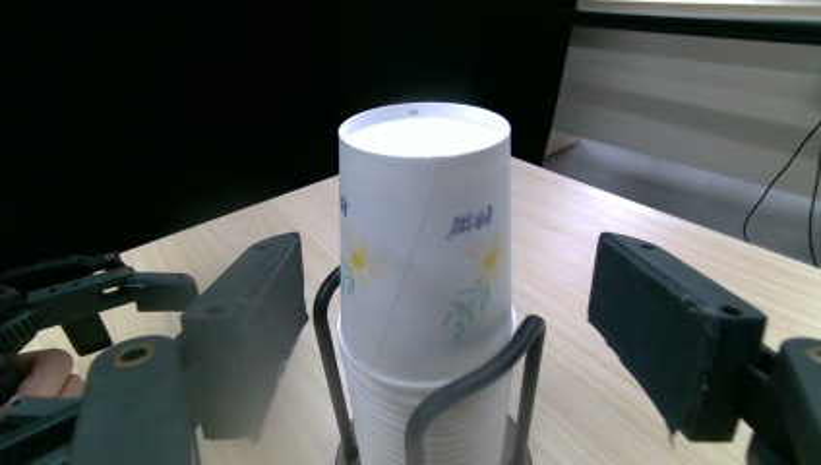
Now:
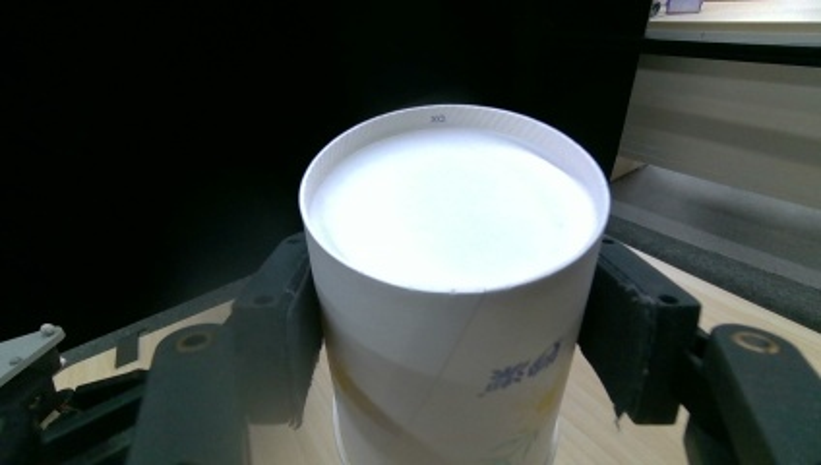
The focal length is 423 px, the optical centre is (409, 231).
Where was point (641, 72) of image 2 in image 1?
[573, 49]
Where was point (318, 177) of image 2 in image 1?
moved
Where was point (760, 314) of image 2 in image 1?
[677, 224]
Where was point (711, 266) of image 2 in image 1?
hidden
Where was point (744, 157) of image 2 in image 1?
[662, 129]
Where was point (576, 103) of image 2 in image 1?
[514, 73]
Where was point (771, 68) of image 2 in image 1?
[684, 46]
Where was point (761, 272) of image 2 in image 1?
hidden
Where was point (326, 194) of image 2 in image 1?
moved
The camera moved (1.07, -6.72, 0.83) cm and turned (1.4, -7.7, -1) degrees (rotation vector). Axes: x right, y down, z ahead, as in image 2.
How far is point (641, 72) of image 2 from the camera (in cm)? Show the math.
Match in image 1: (573, 49)
Lens distortion: small
Without the rotation = (573, 49) rotated by (-1.4, 7.7, 1) degrees = (644, 53)
Disparity in y = 53 − 72 = -19 px
Pixels from centre = 53 − 231 = -178 px
Depth = (focal length × move down − pixels from centre × move ahead) ÷ disparity = (423 × (-6.72) − (-178) × 0.83) ÷ (-19) = (-2842.56 − (-147.74)) ÷ (-19) = -2694.82 ÷ (-19) = 141.8 cm
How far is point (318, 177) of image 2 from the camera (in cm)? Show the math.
Match in image 1: it moved, so can't triangulate
Depth ≈ 8.4 cm
